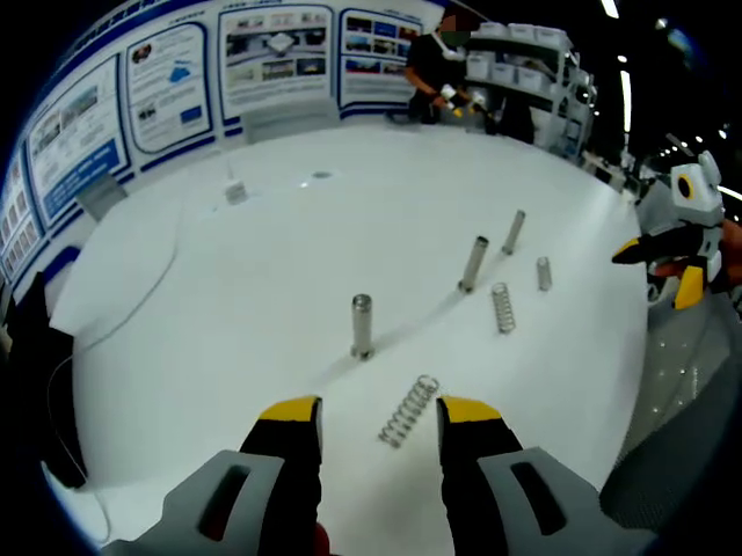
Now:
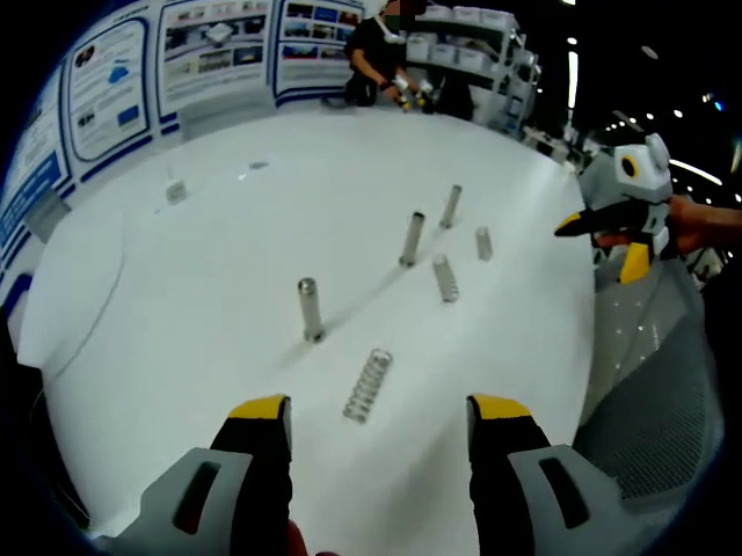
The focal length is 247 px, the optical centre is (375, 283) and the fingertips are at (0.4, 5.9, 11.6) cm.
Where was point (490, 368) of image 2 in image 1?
[535, 405]
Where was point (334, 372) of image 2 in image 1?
[377, 393]
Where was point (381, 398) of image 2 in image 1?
[419, 426]
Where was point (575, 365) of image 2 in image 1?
[615, 407]
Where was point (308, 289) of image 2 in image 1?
[363, 305]
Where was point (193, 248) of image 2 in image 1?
[248, 250]
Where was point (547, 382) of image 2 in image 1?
[586, 424]
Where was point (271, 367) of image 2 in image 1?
[313, 380]
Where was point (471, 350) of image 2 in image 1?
[519, 384]
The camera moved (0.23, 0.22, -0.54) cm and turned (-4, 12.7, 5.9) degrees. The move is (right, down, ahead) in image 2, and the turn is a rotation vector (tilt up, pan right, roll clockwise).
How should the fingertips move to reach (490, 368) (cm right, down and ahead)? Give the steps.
In image 1: (535, 405)
Lens distortion: too large to triangulate
Estimated depth ~ 17.9 cm
Right of the camera ~ 9.6 cm
Down from the camera ~ 7.1 cm
From the fingertips = (right, down, depth) - fingertips = (9.6, 7.1, 17.9) - (0.4, 5.9, 11.6) = (9.2, 1.2, 6.3) cm
Between the fingers? no
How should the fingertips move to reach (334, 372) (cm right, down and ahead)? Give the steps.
In image 1: (377, 393)
Lens distortion: small
With the camera's turn undone = (377, 393) rotated by (4, -12.7, -5.9) degrees = (333, 377)
Shift in y = 377 - 372 = 5 px, too small to triangulate
Estimated depth ~ 16.6 cm
Right of the camera ~ -2.9 cm
Down from the camera ~ 6.3 cm
From the fingertips = (right, down, depth) - fingertips = (-2.9, 6.3, 16.6) - (0.4, 5.9, 11.6) = (-3.3, 0.4, 5.0) cm
Between the fingers? no
